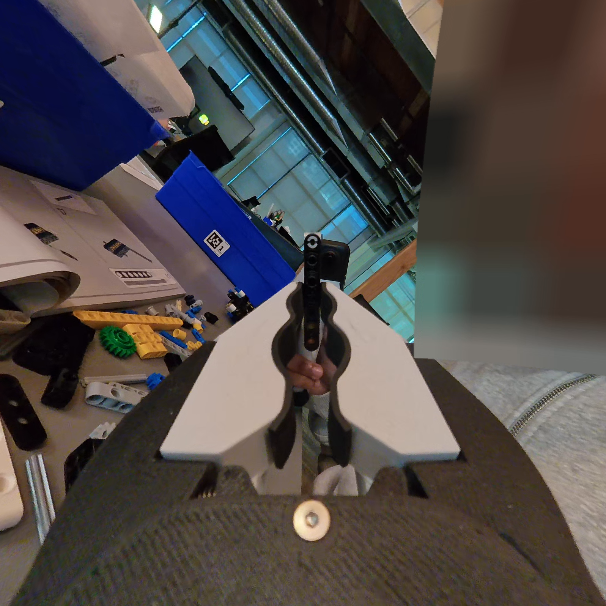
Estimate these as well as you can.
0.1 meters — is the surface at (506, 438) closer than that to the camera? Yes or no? yes
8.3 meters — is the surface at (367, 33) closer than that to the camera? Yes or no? yes
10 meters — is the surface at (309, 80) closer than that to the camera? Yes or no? yes
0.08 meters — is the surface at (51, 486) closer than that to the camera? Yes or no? no
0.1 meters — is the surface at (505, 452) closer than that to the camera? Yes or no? yes
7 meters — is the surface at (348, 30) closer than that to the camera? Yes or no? yes
